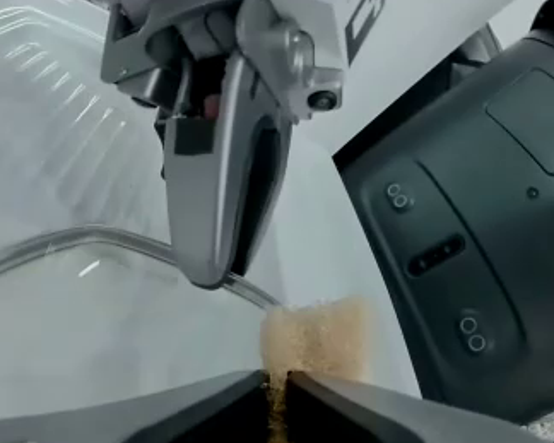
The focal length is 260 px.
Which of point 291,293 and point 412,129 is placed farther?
point 412,129

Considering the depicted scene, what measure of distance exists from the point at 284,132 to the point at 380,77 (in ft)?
0.936

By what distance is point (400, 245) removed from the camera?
0.370 m

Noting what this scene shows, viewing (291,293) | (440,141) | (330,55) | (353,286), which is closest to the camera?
(330,55)

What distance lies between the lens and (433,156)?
1.218 ft

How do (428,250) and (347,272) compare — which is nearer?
(347,272)

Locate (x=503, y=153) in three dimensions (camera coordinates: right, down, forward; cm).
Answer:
(31.6, -10.2, 28.9)

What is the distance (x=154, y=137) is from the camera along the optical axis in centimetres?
24.5

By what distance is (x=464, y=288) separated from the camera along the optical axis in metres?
0.289

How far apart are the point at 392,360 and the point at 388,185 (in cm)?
30.5

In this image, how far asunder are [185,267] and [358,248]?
0.651ft

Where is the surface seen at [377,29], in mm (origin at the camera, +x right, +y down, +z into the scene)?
(130, -256, 290)

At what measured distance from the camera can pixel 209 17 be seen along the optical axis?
8.9 centimetres

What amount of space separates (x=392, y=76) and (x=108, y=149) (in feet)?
1.234

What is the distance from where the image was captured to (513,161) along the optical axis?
27.6 centimetres

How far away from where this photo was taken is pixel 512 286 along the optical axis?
0.246m

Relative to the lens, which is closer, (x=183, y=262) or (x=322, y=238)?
(x=183, y=262)

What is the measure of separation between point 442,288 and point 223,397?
13.45 inches

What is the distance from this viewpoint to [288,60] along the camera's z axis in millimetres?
103

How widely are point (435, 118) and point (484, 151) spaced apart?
110mm

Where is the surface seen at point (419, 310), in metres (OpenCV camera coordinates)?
(0.202, 0.124, 0.323)

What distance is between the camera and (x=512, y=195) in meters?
0.270

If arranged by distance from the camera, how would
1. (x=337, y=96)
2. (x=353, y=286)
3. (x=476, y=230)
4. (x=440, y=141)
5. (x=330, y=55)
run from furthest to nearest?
(x=440, y=141) → (x=476, y=230) → (x=353, y=286) → (x=337, y=96) → (x=330, y=55)
